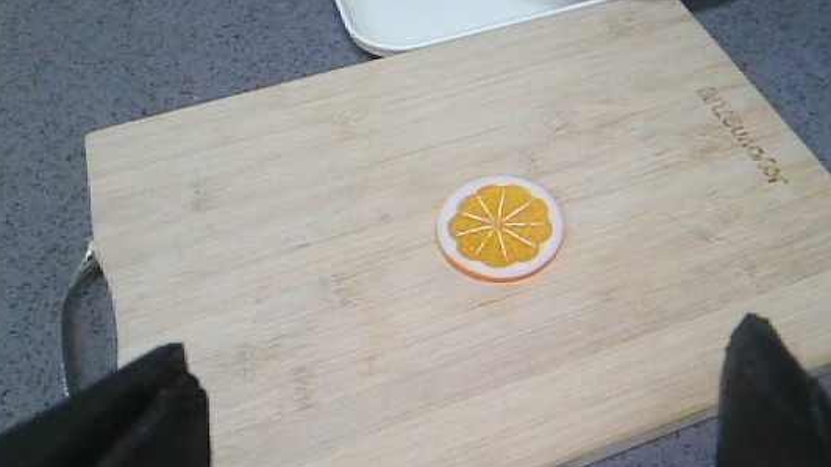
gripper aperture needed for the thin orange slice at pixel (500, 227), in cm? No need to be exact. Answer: Looks like 6 centimeters.
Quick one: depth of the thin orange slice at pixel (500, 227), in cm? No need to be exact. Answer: Roughly 34 centimeters.
